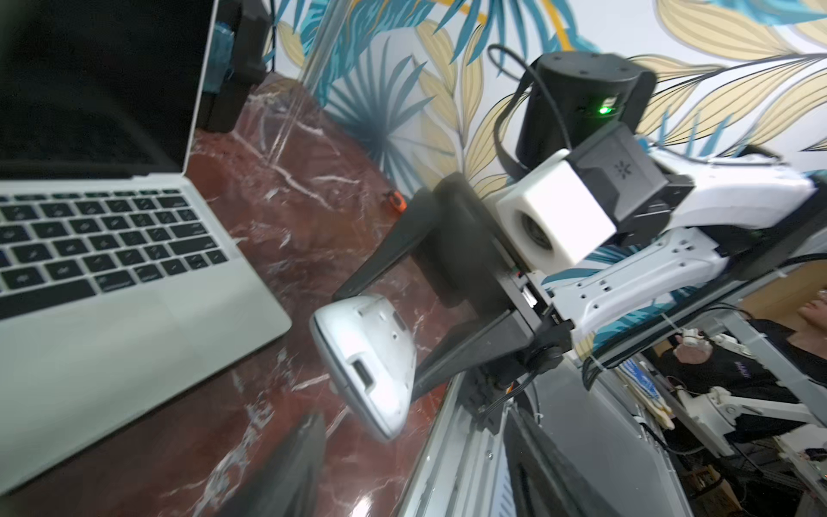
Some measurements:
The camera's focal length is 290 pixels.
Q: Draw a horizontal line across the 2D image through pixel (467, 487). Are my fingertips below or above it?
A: above
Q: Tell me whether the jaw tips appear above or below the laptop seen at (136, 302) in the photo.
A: below
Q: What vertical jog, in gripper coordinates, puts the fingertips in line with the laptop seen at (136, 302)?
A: 0.046 meters down
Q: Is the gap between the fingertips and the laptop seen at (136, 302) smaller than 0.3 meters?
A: yes
